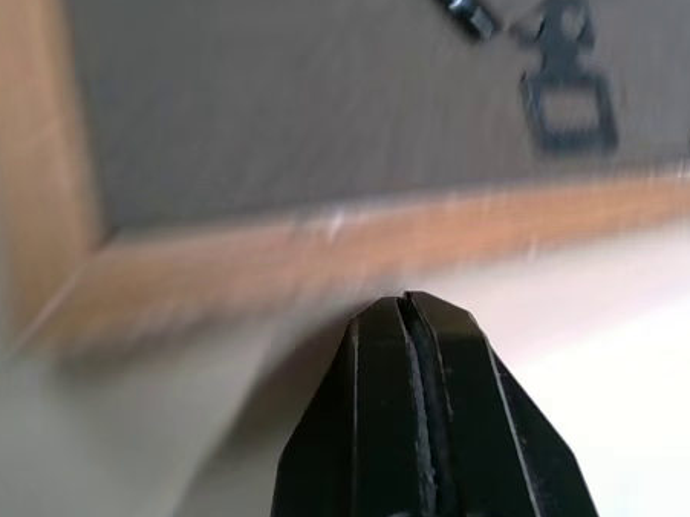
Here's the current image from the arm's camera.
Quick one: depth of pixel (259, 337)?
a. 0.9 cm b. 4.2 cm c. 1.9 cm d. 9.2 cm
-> d. 9.2 cm
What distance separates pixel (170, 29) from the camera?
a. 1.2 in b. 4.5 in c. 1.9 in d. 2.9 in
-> d. 2.9 in
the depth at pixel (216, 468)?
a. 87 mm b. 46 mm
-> a. 87 mm
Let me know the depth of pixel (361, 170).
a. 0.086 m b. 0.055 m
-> a. 0.086 m
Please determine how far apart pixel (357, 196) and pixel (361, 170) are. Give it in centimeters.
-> 0.4 cm
